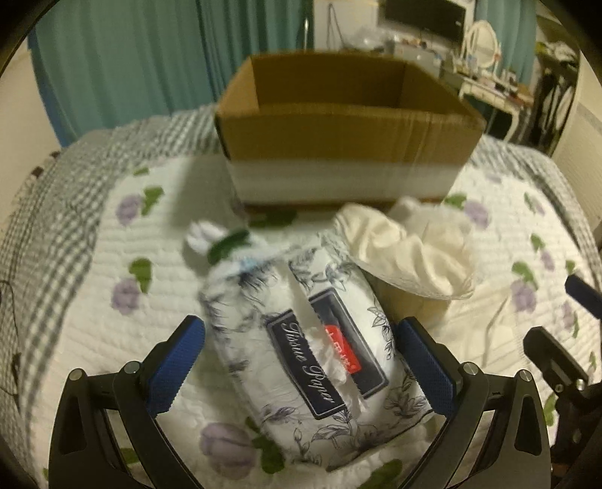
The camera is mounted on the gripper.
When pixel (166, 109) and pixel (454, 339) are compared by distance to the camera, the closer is pixel (454, 339).
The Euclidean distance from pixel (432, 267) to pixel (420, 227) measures 0.06 metres.
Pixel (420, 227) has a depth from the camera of 0.14 metres.
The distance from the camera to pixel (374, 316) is 0.10 metres.
